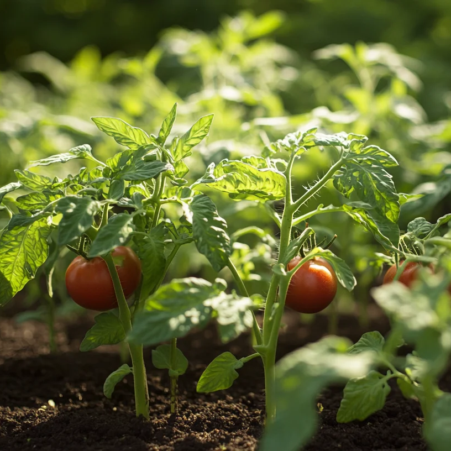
[request] Tell me the width of the plant stem seen at (133, 349) in the real world. Use metres. Just the number.
[reply] 0.012
[request] Tell me the width of the green leaf seen at (174, 311) in the real world. Use metres. Just the number.
[reply] 0.041
[request] how long is the green leaf seen at (174, 311) actually, not in the image
Use metres. Just the number.
[reply] 0.085
